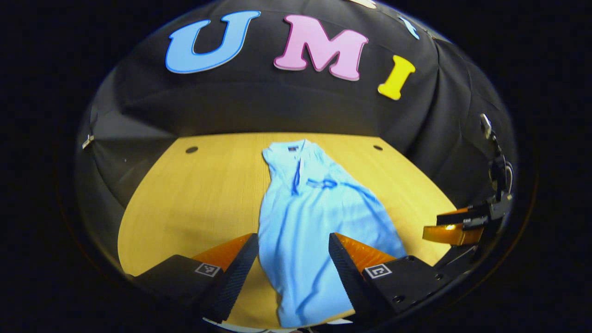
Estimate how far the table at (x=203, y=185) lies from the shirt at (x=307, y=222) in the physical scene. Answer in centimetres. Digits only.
27.4
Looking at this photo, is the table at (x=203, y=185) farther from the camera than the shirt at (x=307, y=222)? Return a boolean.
True
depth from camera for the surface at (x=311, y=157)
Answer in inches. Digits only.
19.4
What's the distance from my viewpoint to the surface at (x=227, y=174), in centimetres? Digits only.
37.5
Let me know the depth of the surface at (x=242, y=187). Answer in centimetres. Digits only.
34.2
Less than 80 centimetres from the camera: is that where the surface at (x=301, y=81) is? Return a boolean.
True
